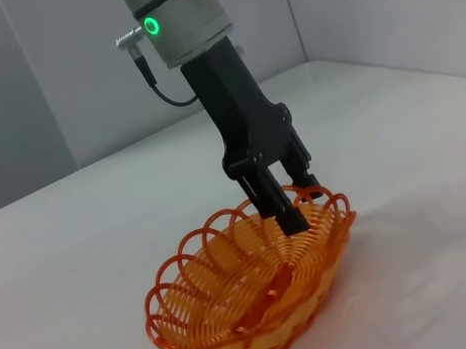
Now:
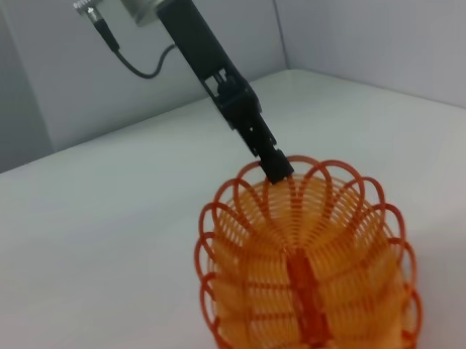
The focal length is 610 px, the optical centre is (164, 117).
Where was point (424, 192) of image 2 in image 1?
[464, 175]
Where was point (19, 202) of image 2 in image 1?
[46, 223]
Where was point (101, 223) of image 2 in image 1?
[131, 238]
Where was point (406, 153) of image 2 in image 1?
[440, 136]
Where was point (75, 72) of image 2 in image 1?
[90, 87]
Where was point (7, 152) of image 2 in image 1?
[30, 174]
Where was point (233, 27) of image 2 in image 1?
[245, 26]
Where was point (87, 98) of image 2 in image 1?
[104, 112]
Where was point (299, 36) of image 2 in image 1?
[314, 28]
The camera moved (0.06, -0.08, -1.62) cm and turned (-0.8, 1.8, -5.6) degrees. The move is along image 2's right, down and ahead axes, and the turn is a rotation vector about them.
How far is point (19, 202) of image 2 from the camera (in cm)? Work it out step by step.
Match in image 1: (46, 223)
Lens distortion: small
Without the rotation = (46, 223) rotated by (0.8, -1.8, 5.6) degrees = (17, 202)
Parallax in x = 17 − 19 = -2 px, too small to triangulate
Estimated depth ≈ 75.0 cm
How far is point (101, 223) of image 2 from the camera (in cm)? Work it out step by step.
Match in image 1: (131, 238)
Lens distortion: small
Without the rotation = (131, 238) rotated by (0.8, -1.8, 5.6) degrees = (101, 225)
Parallax in y = 225 − 223 = 2 px, too small to triangulate
Estimated depth ≈ 63.2 cm
